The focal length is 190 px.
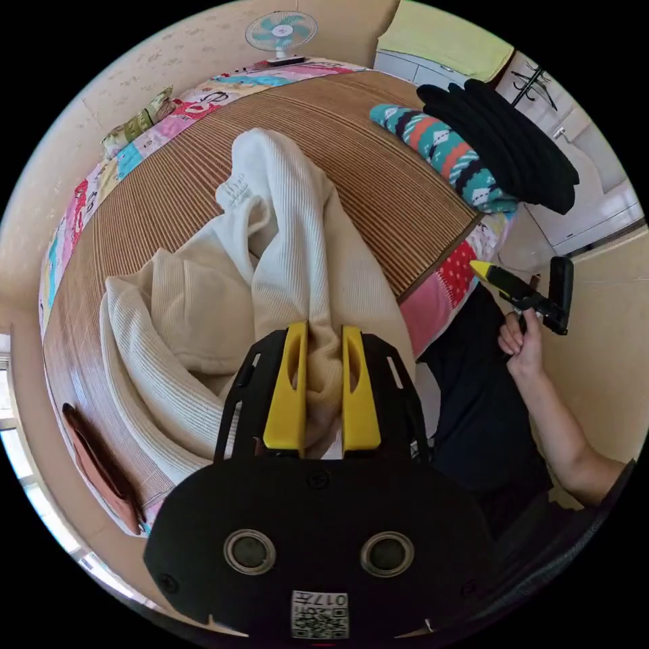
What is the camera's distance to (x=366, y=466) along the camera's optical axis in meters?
0.05

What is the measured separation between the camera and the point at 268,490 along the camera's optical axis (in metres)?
0.04

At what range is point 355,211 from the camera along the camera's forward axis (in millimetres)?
269

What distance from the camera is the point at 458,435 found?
0.948 feet

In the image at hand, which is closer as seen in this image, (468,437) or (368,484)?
(368,484)

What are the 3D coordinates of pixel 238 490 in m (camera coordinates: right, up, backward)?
(-0.026, -0.047, -0.041)

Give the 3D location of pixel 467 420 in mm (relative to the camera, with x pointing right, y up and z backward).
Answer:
(273, -173, -286)

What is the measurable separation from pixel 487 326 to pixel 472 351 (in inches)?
2.34

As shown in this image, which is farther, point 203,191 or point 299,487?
point 203,191

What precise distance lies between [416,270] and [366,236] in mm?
90

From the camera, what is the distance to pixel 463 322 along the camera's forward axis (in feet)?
1.08

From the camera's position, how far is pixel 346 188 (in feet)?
0.90

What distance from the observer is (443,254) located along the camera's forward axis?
26.4 cm

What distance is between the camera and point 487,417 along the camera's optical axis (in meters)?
0.26

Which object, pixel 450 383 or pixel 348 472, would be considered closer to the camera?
pixel 348 472

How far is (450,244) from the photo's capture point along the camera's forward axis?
26.8cm

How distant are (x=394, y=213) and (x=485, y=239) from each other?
0.705 ft

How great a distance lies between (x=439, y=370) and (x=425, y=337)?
0.453ft

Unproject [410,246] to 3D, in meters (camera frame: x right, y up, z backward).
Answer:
(0.130, 0.132, -0.264)

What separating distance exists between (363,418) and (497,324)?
0.40 meters

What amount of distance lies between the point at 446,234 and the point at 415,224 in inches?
2.52
